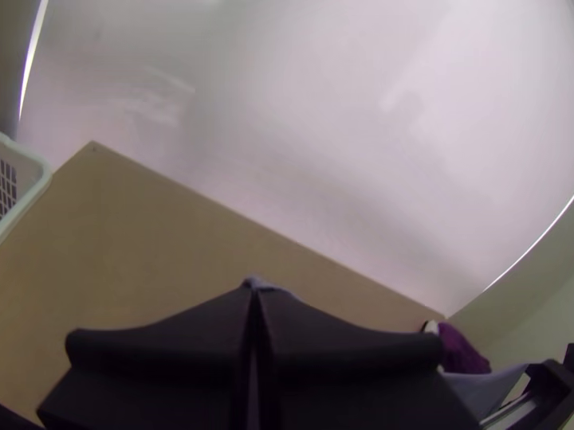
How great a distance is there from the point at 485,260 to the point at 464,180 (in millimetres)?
455

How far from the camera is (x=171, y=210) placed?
0.46 meters

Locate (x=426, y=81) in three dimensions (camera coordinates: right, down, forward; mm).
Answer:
(331, -304, 521)

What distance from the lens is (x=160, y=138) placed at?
1.922 ft

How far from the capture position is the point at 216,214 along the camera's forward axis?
1.731 ft

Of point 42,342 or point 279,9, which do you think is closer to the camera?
point 42,342

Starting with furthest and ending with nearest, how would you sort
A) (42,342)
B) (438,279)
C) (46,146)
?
(438,279) → (46,146) → (42,342)

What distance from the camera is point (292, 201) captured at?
0.71 metres

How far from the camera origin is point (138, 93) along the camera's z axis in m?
0.51

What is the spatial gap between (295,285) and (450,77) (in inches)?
23.54

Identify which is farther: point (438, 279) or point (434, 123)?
point (438, 279)

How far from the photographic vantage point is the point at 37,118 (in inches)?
19.79

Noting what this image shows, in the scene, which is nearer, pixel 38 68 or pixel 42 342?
pixel 42 342

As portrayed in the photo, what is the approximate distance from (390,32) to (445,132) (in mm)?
285

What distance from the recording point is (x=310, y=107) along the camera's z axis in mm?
564

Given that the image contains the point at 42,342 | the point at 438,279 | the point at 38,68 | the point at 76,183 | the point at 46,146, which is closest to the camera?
the point at 42,342

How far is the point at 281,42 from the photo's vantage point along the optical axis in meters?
0.48

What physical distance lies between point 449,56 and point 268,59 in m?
0.42

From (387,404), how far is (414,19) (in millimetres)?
659

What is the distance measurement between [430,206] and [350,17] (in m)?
0.55

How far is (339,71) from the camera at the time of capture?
1.689 feet

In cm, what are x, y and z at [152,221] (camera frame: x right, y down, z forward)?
(-22.3, 1.1, 41.9)

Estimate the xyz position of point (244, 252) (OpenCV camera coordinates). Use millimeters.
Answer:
(-79, 70, 503)
